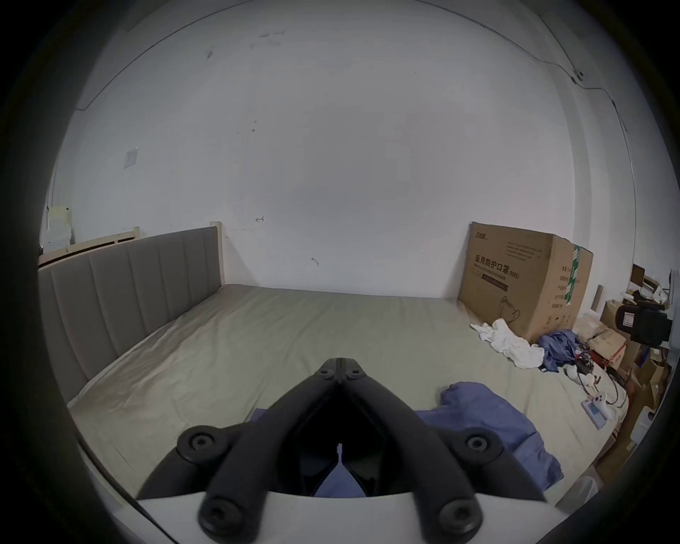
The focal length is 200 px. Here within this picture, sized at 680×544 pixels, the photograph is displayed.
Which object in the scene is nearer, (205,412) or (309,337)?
(205,412)

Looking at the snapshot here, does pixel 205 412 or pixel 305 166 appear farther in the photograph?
pixel 305 166

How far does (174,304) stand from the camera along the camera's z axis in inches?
25.96

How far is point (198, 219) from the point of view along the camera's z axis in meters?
1.033

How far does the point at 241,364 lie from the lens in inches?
19.58

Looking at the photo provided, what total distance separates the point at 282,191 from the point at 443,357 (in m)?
1.072

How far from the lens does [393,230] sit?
105.6cm

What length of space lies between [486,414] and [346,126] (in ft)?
4.323

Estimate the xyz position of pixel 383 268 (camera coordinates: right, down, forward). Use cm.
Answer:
(24.4, -2.1, 111.4)

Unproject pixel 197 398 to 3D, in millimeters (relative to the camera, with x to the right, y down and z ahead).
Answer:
(-344, 304, 339)

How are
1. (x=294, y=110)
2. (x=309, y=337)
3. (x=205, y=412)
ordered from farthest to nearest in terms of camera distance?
1. (x=294, y=110)
2. (x=309, y=337)
3. (x=205, y=412)

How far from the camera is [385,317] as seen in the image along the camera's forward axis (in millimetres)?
860

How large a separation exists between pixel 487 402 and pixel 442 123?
4.395ft

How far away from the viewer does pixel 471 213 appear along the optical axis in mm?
1014

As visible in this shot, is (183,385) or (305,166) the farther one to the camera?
(305,166)

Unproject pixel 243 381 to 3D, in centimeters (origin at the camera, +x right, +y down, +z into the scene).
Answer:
(-25.2, 28.3, 43.4)

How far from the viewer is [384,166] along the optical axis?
963 mm

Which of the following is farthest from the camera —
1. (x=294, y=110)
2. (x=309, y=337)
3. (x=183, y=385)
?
(x=294, y=110)

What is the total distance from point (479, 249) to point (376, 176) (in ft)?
2.306

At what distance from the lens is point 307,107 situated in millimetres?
866

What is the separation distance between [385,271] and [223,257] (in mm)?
975

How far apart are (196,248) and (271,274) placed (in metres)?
0.452

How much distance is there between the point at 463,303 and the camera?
107.8 cm
